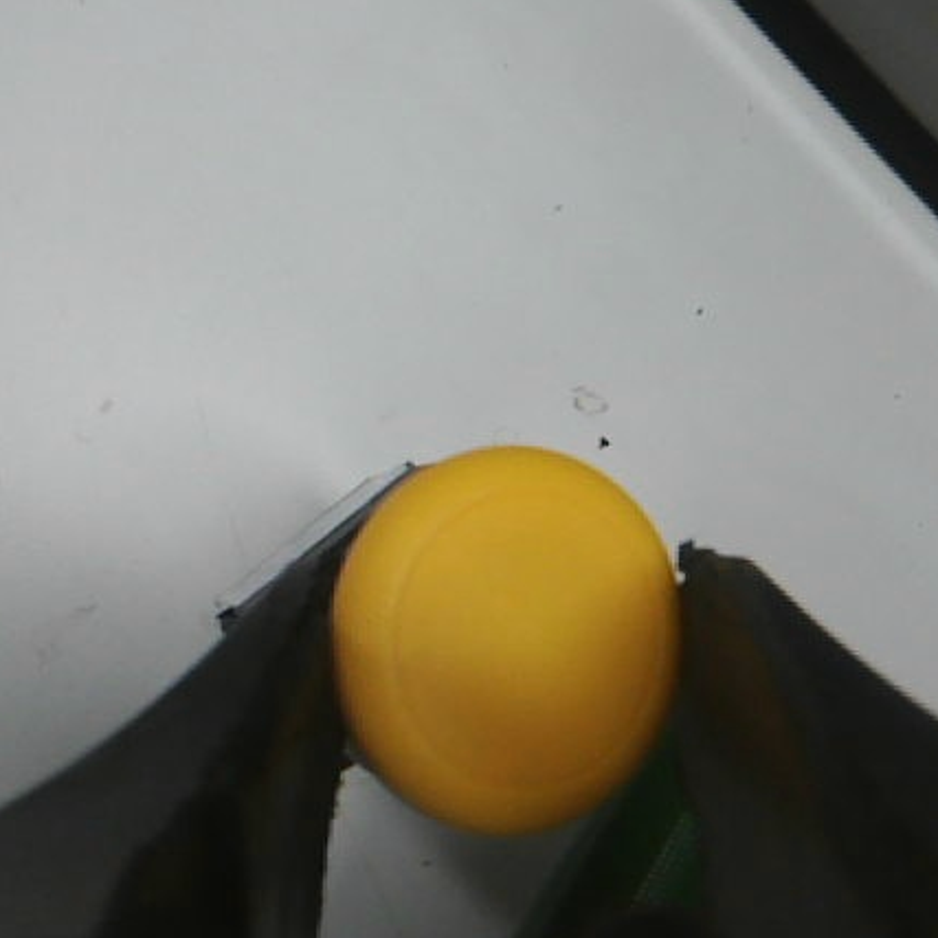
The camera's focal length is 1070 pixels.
Prompt: Tell me the width of the yellow button in the real world.
Response: About 37 mm.

Prompt: Find the distance between the yellow button and the camera.
Response: About 112 mm.

